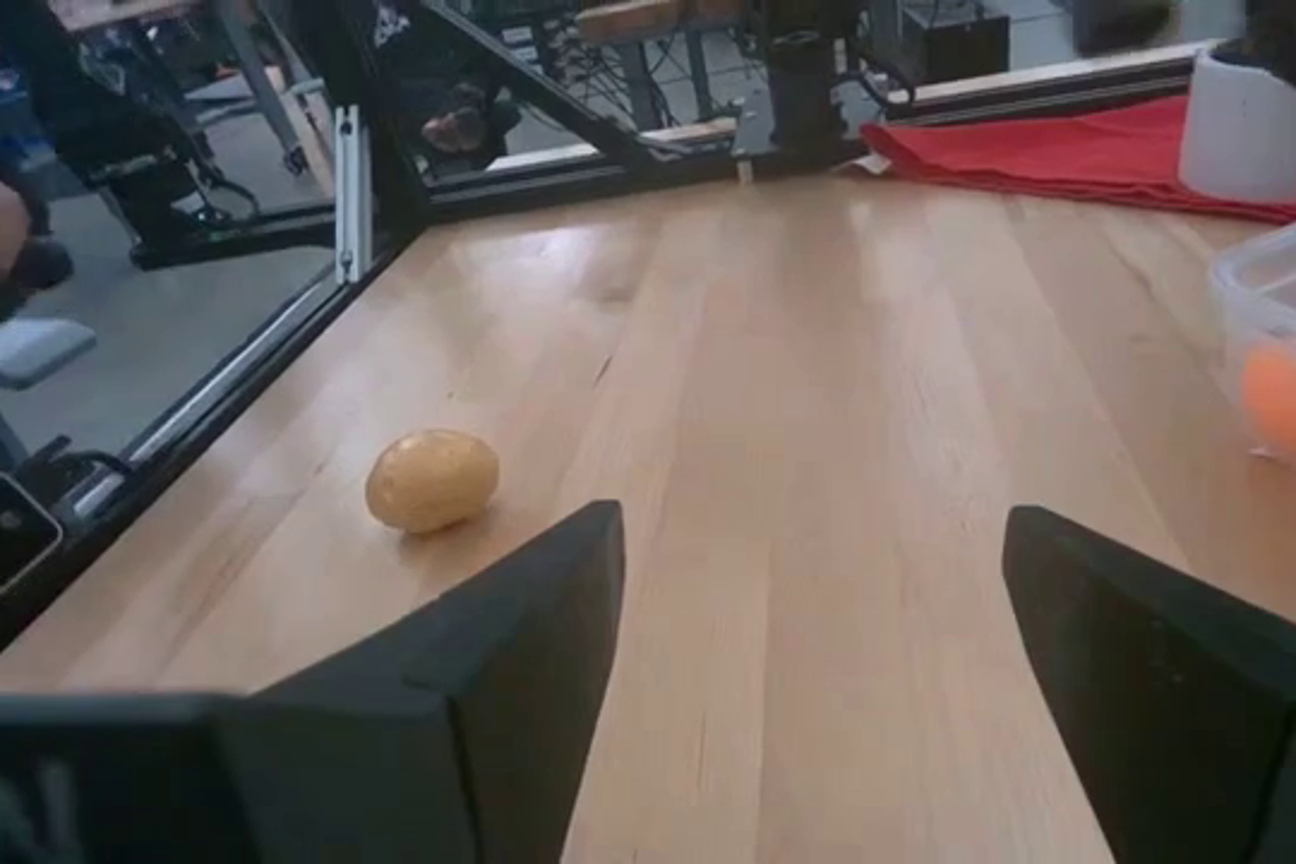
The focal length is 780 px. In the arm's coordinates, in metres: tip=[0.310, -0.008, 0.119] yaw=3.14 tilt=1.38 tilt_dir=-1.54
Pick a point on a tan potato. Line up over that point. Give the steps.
Tan potato: pixel (435, 478)
Going straight down, the gripper lands: below the picture
Gap right in the picture: about -0.159 m
Gap up in the picture: about 0.185 m
Picture right, in the arm's axes = (cos(yaw), sin(yaw)) = (cos(3.14), sin(3.14)) = (-1.000, 0.002)
Picture up, in the arm's axes = (-sin(yaw), cos(yaw)) = (-0.002, -1.000)
Move = gap right * picture right + gap up * picture up = -0.159 * (-1.000, 0.002) + 0.185 * (-0.002, -1.000) = (0.159, -0.185) m
Goal = tip + move = (0.310, -0.008) + (0.159, -0.185) = (0.469, -0.193) m
Length of the move = sqrt(0.159^2 + (-0.185)^2) = 0.244 m
Lined up to begin with (within 0.02 m)? 0.244 >= 0.02, so no
